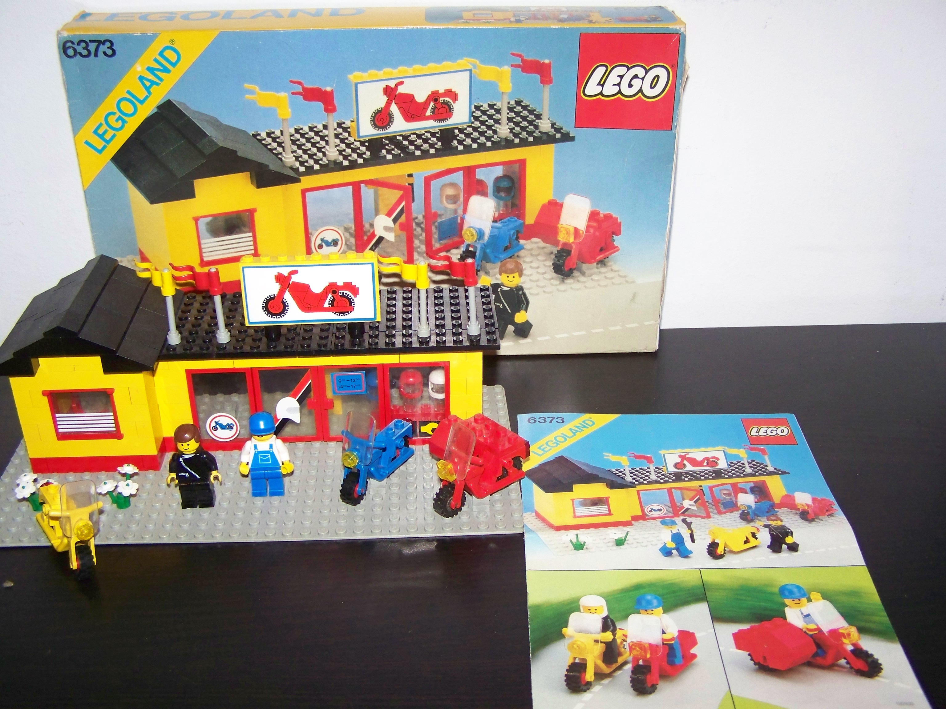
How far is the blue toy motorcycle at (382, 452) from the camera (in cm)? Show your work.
Edges: (353, 411), (353, 505)
Actual size ≈ 4.4 cm
Size in pixels = 505 - 411 = 94 px
Focal length ≈ 1040 px
Distance from the camera = focal length × actual size / size in pixels = 1040 × 4.4 / 94 = 48.7 cm
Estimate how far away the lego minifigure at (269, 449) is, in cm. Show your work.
Edges: (249, 419), (283, 495)
Actual size ≈ 3.9 cm
Size in pixels = √((283 - 249)² + (495 - 419)²) = 83 px
Distance from the camera = focal length × actual size / size in pixels = 1040 × 3.9 / 83 = 48.9 cm
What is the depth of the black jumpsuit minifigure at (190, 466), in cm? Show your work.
Edges: (196, 426), (182, 508)
Actual size ≈ 3.8 cm
Size in pixels = √((196 - 182)² + (508 - 426)²) = 83 px
Distance from the camera = focal length × actual size / size in pixels = 1040 × 3.8 / 83 = 47.6 cm
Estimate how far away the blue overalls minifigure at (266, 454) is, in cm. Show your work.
Edges: (255, 412), (282, 495)
Actual size ≈ 4.1 cm
Size in pixels = √((282 - 255)² + (495 - 412)²) = 87 px
Distance from the camera = focal length × actual size / size in pixels = 1040 × 4.1 / 87 = 49.0 cm
